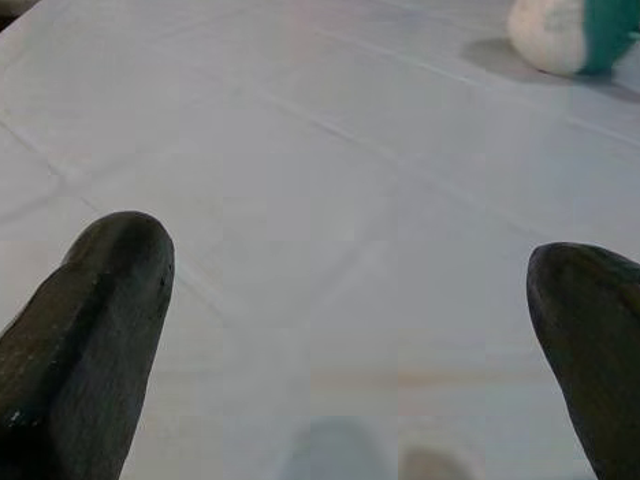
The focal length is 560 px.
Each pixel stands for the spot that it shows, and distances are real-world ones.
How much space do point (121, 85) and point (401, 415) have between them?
9.11 inches

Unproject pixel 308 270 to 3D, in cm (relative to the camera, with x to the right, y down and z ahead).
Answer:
(-0.4, 1.0, 18.0)

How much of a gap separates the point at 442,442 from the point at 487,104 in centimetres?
20.9

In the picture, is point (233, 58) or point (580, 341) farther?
point (233, 58)

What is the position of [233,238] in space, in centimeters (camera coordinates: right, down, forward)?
(-3.0, -0.1, 18.9)

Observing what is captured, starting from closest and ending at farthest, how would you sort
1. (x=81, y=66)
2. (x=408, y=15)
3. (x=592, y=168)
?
(x=592, y=168) < (x=81, y=66) < (x=408, y=15)

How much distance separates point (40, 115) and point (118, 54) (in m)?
0.090

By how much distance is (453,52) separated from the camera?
356 mm

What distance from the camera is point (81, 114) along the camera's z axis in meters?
0.259

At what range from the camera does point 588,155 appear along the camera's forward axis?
0.256 metres

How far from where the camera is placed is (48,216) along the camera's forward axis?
0.193 meters

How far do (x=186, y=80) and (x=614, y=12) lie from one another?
233mm

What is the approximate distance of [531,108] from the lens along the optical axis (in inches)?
11.54

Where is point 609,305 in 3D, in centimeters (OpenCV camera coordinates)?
(4.0, 0.9, 7.8)

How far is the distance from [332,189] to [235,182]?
0.038m

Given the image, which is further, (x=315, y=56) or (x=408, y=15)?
(x=408, y=15)

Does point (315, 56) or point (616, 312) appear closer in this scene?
point (616, 312)

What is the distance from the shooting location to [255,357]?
149mm

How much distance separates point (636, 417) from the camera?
72mm

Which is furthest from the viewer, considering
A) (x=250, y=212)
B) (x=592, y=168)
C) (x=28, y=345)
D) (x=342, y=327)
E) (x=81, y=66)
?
(x=81, y=66)

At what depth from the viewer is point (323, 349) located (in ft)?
0.504

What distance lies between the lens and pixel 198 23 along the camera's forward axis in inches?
14.97

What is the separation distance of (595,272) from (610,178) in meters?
0.183
